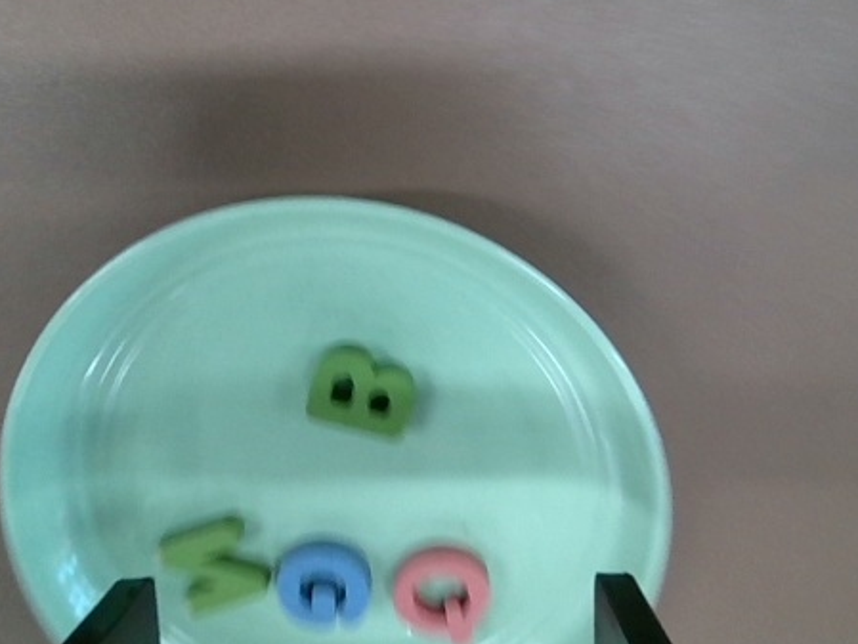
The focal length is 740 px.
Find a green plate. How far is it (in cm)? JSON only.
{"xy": [159, 421], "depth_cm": 23.6}
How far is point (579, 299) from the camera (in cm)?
22.2
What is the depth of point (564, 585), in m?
0.246
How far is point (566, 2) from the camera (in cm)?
19.9
